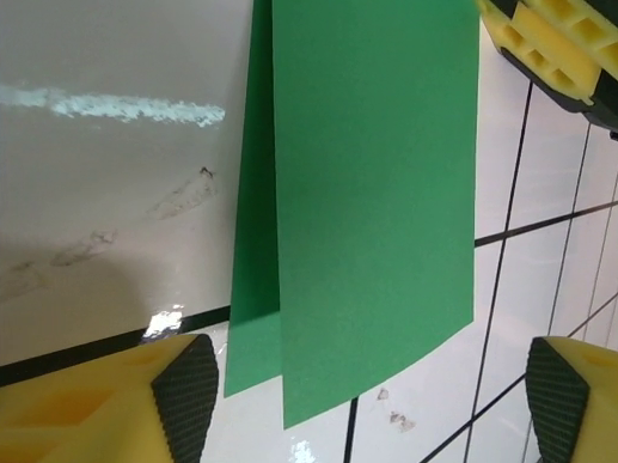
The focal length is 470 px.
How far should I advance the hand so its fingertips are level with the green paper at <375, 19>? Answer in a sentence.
The remaining forward travel before the fingers are even with the green paper at <375, 19> is 3 in.
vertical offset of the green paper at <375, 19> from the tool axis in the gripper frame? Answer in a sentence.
The up/down offset of the green paper at <375, 19> from the tool axis, in the gripper frame, is 2 in up.
